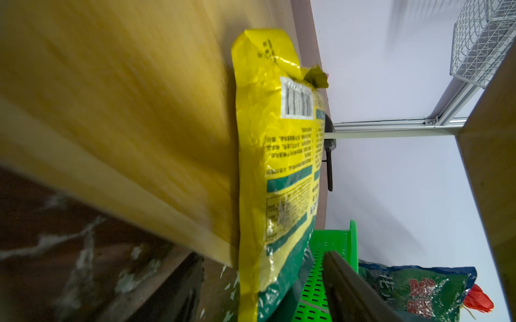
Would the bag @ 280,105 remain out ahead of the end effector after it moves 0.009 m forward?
Yep.

